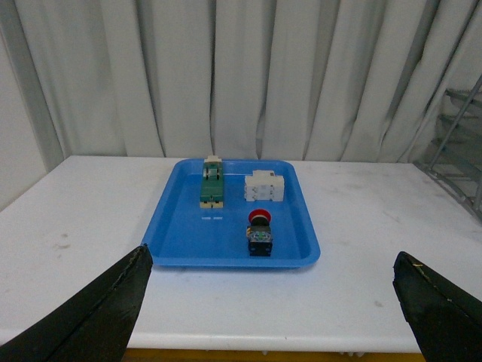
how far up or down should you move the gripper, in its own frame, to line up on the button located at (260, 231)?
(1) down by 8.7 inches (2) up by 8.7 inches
1

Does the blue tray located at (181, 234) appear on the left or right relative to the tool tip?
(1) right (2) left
2

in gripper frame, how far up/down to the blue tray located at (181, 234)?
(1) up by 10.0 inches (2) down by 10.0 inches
2

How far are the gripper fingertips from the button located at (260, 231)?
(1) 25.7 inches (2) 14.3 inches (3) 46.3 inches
2

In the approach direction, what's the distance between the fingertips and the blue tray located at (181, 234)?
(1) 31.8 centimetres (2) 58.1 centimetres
1

